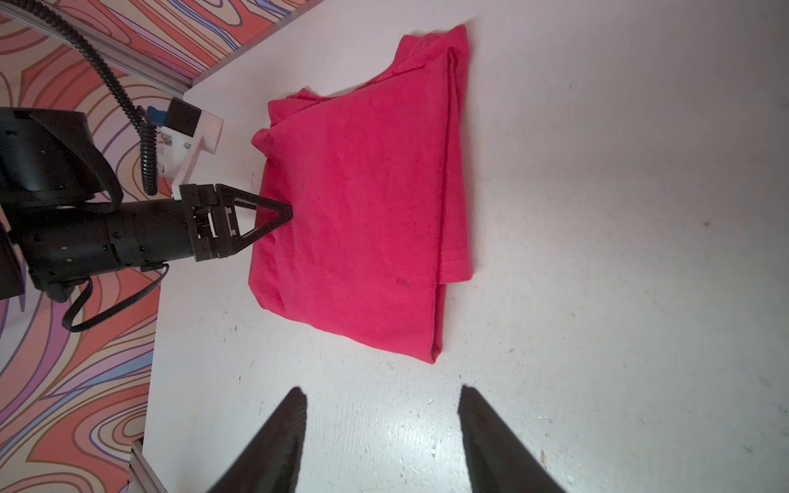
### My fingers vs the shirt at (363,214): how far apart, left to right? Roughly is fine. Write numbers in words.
Fourteen millimetres left

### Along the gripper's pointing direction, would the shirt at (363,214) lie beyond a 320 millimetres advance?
No

